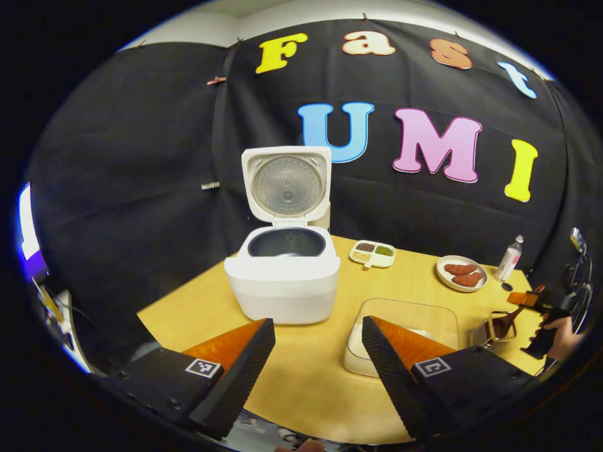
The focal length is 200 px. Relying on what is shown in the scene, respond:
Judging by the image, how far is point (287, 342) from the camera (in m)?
0.372

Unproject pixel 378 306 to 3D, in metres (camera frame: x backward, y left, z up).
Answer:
(-0.354, -0.153, -0.184)

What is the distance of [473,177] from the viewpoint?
516 mm

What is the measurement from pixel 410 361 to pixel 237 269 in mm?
342

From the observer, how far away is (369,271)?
0.614m

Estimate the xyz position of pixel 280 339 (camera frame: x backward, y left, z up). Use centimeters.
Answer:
(-37.9, 5.2, -28.7)

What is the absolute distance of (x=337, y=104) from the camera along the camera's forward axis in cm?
67.9

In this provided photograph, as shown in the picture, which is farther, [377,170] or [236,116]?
[236,116]

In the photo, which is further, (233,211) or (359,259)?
(233,211)

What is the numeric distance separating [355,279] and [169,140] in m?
1.040

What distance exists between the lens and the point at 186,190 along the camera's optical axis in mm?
891

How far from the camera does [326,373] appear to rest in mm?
284

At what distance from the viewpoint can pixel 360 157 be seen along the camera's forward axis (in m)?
0.731

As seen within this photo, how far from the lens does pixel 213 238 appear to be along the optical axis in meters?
1.091

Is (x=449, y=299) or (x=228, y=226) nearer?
(x=449, y=299)

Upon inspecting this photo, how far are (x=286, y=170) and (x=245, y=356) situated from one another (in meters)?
0.500

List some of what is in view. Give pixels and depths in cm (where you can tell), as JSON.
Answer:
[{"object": "clear rice tray", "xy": [433, 320]}, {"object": "cooker", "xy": [283, 279], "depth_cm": 33.5}]

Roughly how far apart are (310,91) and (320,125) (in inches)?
8.03
